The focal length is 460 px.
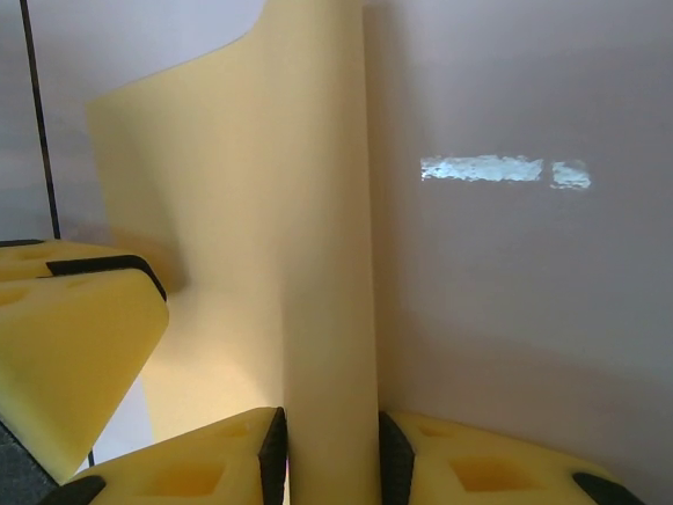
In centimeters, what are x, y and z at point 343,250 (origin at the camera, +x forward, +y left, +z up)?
(7.3, -0.1, 0.0)

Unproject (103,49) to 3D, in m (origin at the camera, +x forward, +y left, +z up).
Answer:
(0.101, 0.052, 0.045)

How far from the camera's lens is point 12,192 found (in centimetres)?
13.9

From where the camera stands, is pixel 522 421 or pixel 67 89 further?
pixel 67 89

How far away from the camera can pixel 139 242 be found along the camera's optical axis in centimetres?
11.0

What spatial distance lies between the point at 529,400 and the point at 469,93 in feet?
0.149

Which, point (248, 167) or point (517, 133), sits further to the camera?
point (248, 167)

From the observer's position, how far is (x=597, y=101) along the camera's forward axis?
5.5 cm

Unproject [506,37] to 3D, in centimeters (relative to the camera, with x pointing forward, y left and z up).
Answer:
(5.9, -2.2, 2.8)

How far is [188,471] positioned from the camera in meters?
0.069

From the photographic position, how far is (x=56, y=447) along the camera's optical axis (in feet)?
0.256

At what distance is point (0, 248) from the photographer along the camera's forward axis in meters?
0.112

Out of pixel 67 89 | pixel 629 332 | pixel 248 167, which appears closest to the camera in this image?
pixel 629 332

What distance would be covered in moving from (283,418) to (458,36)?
0.072m

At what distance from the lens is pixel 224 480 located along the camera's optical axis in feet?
0.204

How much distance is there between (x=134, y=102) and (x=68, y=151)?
0.032m

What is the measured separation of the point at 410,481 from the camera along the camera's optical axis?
7.2 centimetres

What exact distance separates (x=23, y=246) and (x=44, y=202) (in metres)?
0.021

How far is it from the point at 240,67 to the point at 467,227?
0.160ft

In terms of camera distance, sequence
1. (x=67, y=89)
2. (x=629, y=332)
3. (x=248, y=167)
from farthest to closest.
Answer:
1. (x=67, y=89)
2. (x=248, y=167)
3. (x=629, y=332)

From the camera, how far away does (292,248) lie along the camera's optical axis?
0.076 m

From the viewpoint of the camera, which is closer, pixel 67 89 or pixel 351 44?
pixel 351 44

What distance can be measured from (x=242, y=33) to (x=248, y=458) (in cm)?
7.1
